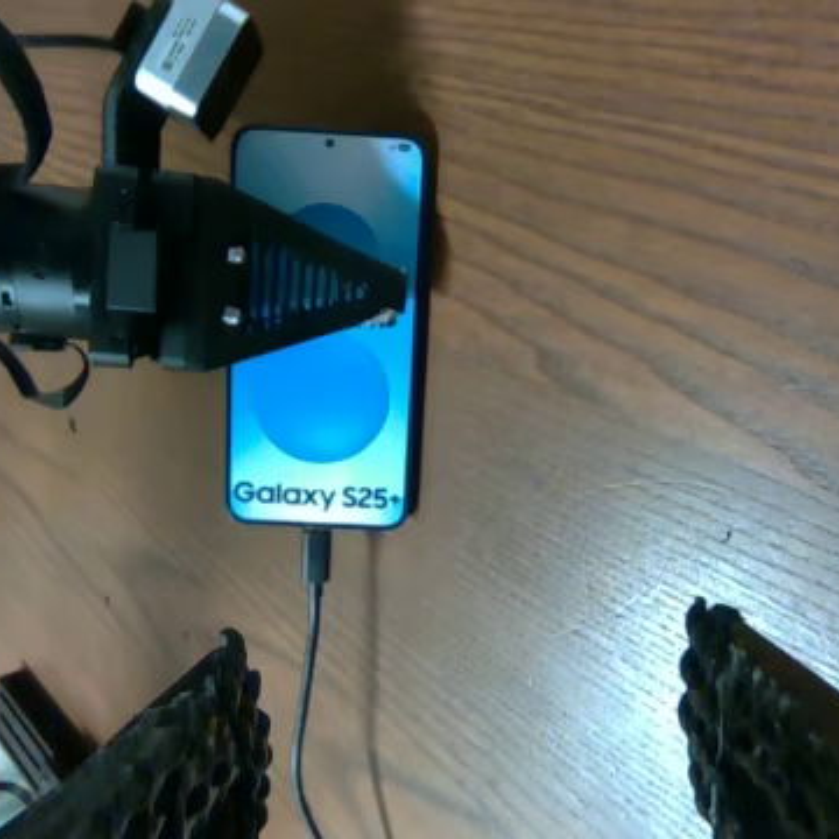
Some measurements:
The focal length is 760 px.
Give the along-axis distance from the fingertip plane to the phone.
205 mm
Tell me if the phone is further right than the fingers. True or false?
false
